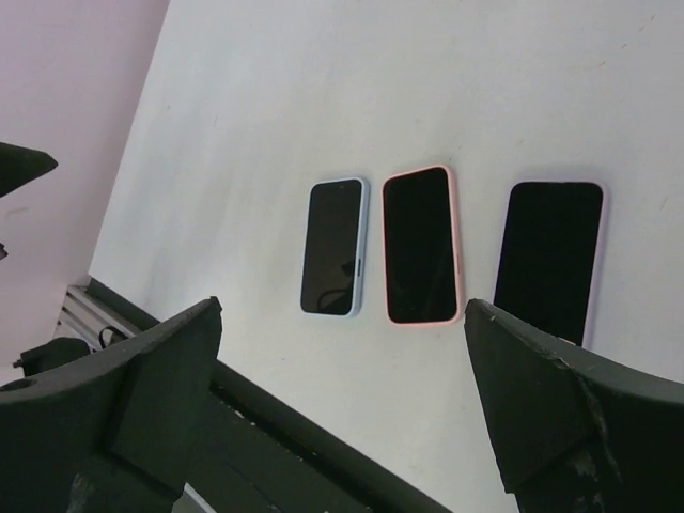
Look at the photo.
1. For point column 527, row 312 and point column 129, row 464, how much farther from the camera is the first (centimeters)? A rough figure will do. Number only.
25
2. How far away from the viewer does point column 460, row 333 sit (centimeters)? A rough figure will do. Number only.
37
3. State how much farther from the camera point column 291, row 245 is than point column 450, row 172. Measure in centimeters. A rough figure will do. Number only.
11
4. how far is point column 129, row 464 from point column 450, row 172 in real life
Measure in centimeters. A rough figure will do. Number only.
36
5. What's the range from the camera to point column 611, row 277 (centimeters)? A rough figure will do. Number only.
31
